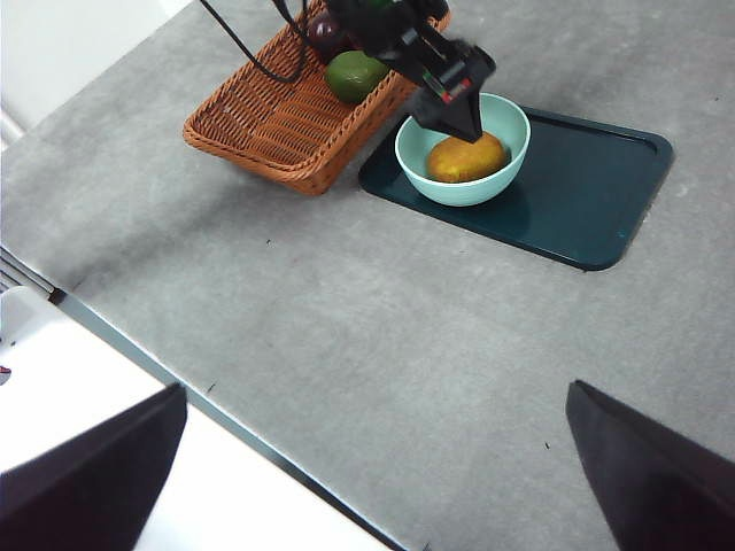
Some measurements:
How much reach is still needed along the approach axis to get level with the mint-green bowl seen at column 503, row 119, in centimetres? Format: JSON
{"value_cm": 40.0}
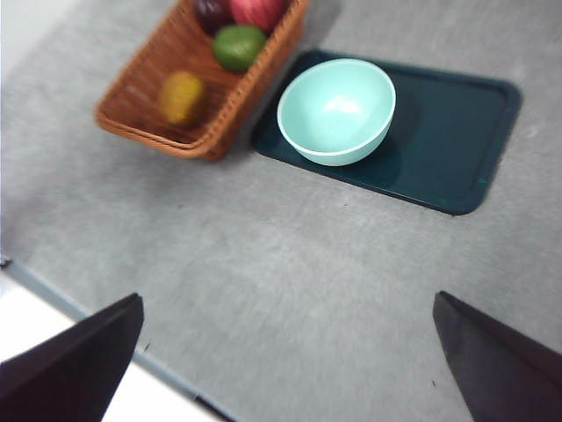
How much reach is still needed along the approach axis to get level with the green fruit seen at column 239, row 43, in centimetres? Format: JSON
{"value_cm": 41.8}
